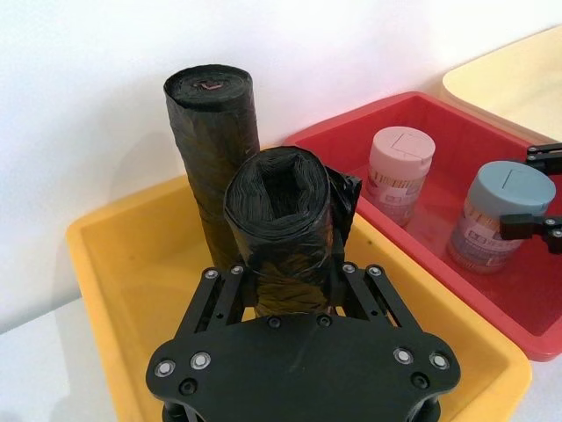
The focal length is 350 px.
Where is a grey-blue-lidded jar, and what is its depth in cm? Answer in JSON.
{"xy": [506, 188], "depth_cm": 24.1}
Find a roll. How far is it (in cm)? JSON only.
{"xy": [209, 98], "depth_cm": 17.3}
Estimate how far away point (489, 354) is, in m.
0.18
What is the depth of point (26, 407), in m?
0.21
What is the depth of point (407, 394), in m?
0.09
